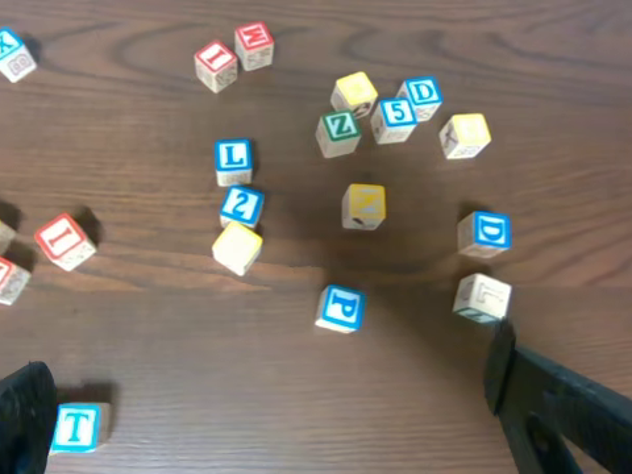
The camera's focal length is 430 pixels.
Operator: Scanning this photo from top to bottom, which of the baseball-face cube at (x=465, y=133) or the block at (x=1, y=46) do you reach last?
Robot: the baseball-face cube
Operator: From the camera's view, to sweep the plain cube at (x=482, y=298) away from the gripper, do you sweep to the right?
Robot: yes
Operator: To separate the baseball-face cube at (x=465, y=133) from the gripper, is it good advice to move the baseball-face cube at (x=465, y=133) toward the camera image's right?
Robot: yes
Operator: Which arrow key, right or left, moves a cursor on this image from the baseball-face cube at (x=465, y=133) toward the block at (x=1, y=46)?
Robot: left
Operator: To bring the block at (x=1, y=46) toward the plain cube at (x=482, y=298), should the gripper drag it leftward in the image?
Robot: no
Operator: With image rows numbered from the top starting at zero, is the row number of the block at (x=1, y=46) larger than that of the plain cube at (x=482, y=298)?
Robot: no
